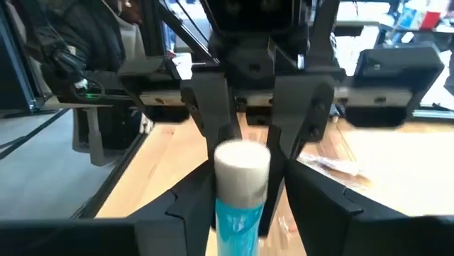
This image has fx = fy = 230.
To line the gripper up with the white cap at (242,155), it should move 0.6 cm to the left and 1.4 cm up.
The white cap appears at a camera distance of 9.0 cm.
